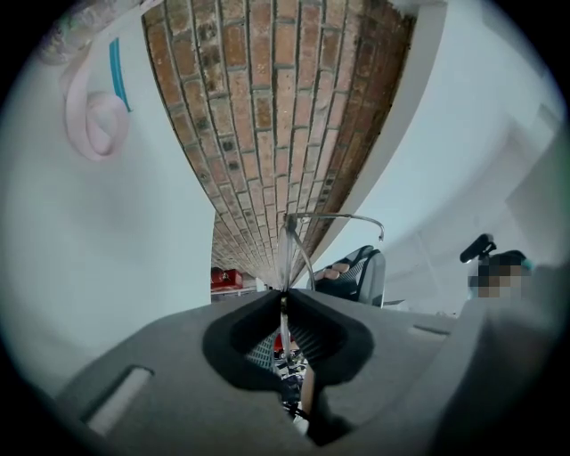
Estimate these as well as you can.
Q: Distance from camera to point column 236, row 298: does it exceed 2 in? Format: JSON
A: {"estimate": true}
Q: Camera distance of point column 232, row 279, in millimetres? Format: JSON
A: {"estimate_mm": 1395}
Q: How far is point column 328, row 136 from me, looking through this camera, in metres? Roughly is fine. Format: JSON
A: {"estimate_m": 0.42}
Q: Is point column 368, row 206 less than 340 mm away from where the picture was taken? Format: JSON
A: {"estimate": false}
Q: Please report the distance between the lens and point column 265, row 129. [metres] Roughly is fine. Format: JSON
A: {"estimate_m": 0.36}
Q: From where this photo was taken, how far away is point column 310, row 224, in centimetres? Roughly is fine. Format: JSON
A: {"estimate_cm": 99}
